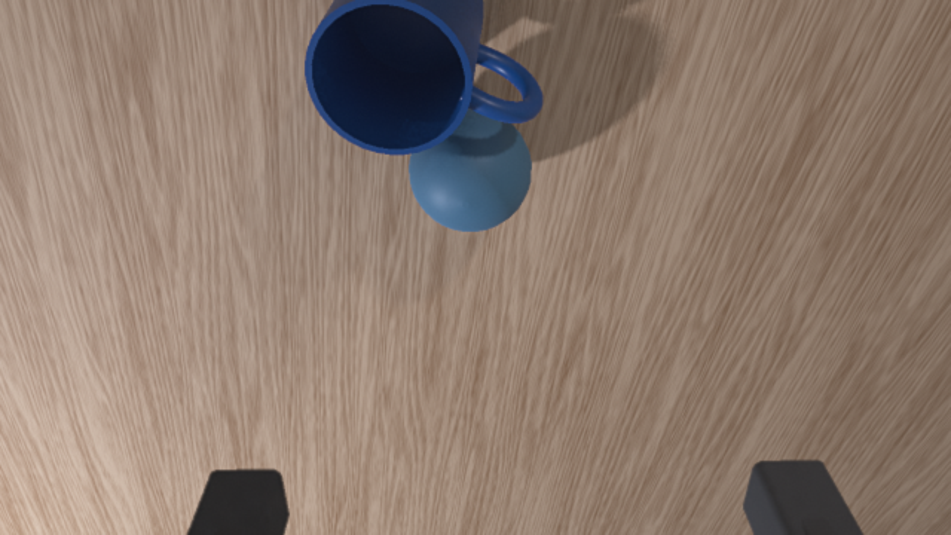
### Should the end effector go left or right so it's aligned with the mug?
left

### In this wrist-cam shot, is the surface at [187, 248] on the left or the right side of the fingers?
left

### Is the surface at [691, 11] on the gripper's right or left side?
right

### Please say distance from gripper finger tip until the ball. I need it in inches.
~11.0 inches

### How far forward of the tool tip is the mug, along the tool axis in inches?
~12.8 inches

